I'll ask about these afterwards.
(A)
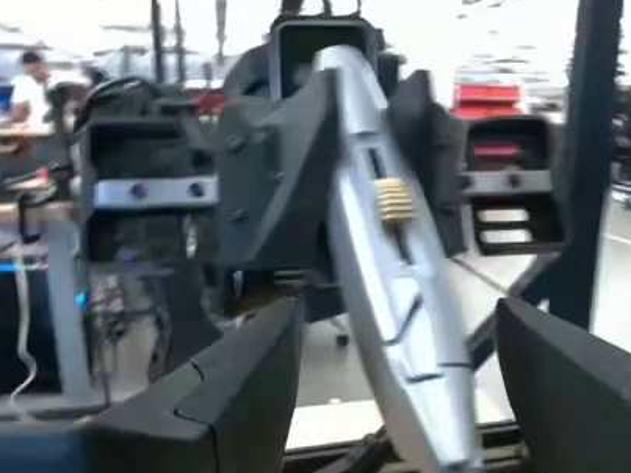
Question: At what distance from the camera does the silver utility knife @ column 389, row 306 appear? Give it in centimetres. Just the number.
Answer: 12.3

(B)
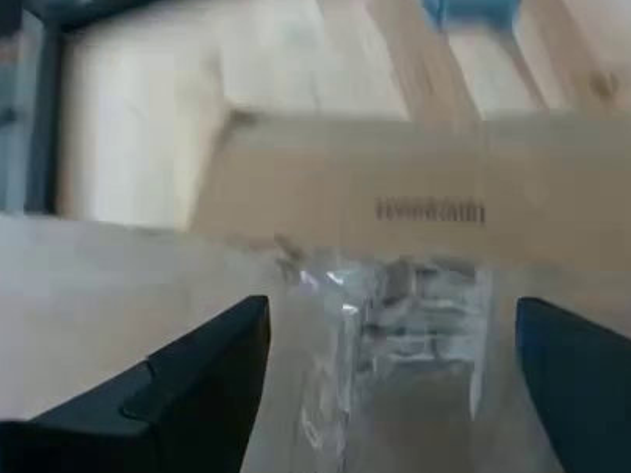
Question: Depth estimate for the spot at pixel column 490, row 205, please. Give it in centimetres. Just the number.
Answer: 29.2

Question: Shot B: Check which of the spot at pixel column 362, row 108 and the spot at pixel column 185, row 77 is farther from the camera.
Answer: spot at pixel column 185, row 77

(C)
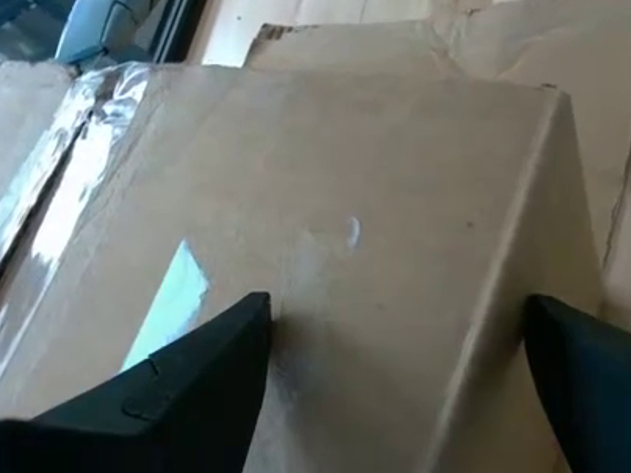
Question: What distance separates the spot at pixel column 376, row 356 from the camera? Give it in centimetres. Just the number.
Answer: 9.9

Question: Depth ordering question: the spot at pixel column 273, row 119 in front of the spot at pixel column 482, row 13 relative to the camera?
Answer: Yep

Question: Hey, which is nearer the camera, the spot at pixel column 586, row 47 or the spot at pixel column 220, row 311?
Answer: spot at pixel column 220, row 311

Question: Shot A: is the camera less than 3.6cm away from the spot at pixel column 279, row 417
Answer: Nope

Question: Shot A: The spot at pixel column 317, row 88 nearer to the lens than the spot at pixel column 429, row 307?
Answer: Nope

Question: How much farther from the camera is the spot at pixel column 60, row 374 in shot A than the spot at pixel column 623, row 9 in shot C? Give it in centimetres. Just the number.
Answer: 187.1

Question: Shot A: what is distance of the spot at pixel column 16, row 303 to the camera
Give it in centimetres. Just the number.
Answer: 215.9

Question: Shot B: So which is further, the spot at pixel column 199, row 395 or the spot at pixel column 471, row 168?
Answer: spot at pixel column 471, row 168

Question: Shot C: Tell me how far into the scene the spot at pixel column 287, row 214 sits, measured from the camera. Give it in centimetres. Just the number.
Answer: 12.4

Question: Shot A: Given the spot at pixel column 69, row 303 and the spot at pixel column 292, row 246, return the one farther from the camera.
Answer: spot at pixel column 69, row 303

